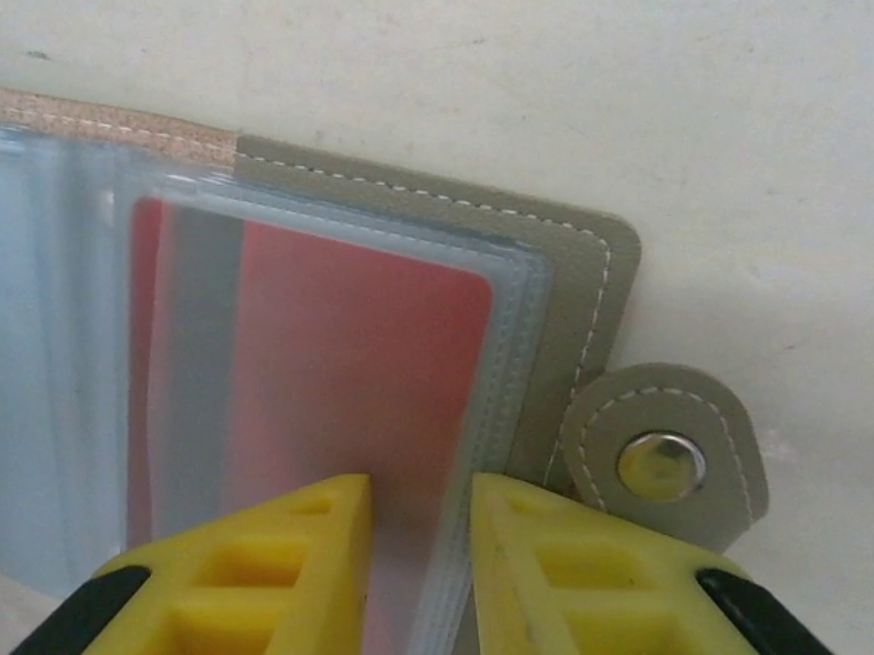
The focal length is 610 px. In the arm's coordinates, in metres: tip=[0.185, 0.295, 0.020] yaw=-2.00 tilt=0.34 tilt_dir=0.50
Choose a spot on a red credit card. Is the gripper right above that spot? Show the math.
Red credit card: at (371, 366)
Going straight down, the gripper lands at: (423, 503)
Gap right in the picture ≈ -0.008 m
Gap up in the picture ≈ 0.023 m
Picture right, in the arm's axes = (cos(yaw), sin(yaw)) = (cos(-2.00), sin(-2.00)) = (-0.416, -0.909)
Picture up, in the arm's axes = (-sin(yaw), cos(yaw)) = (0.909, -0.416)
Move = gap right · picture right + gap up · picture up = -0.008 · (-0.416, -0.909) + 0.023 · (0.909, -0.416) = (0.024, -0.002) m
New position = tip + move = (0.185, 0.295) + (0.024, -0.002) = (0.209, 0.293) m
Length of the move = √(0.024² + (-0.002)²) = 0.024 m
Lined up (within 0.02 m)? 0.024 ≥ 0.02, so no
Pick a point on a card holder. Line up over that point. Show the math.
Card holder: at (579, 266)
Going straight down, the gripper lands at: (423, 503)
Gap right in the picture ≈ 0.020 m
Gap up in the picture ≈ 0.039 m
Picture right, in the arm's axes = (cos(yaw), sin(yaw)) = (cos(-2.00), sin(-2.00)) = (-0.416, -0.909)
Picture up, in the arm's axes = (-sin(yaw), cos(yaw)) = (0.909, -0.416)
Move = gap right · picture right + gap up · picture up = 0.020 · (-0.416, -0.909) + 0.039 · (0.909, -0.416) = (0.027, -0.034) m
New position = tip + move = (0.185, 0.295) + (0.027, -0.034) = (0.212, 0.261) m
Length of the move = √(0.027² + (-0.034)²) = 0.043 m
Already lined up (within 0.02 m)? 0.043 ≥ 0.02, so no
